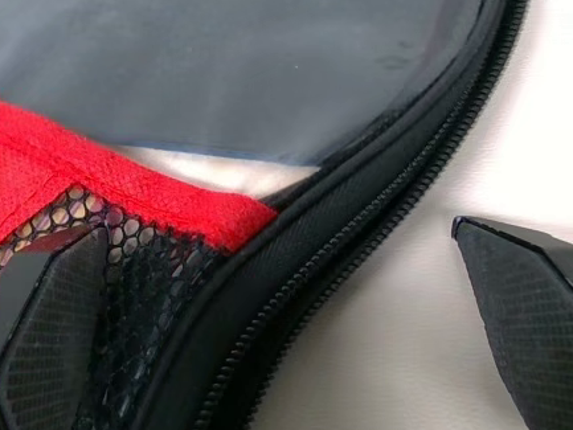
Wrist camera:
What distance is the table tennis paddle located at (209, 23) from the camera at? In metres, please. 0.13 metres or so.
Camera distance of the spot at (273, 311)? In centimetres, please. It's about 9 centimetres away.
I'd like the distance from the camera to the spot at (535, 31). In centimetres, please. The spot at (535, 31) sits about 12 centimetres away.
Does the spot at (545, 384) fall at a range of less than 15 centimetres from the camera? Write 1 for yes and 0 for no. 1
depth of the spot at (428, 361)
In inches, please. That's 4 inches.
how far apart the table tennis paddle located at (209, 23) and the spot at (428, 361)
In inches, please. About 4 inches, straight-line.
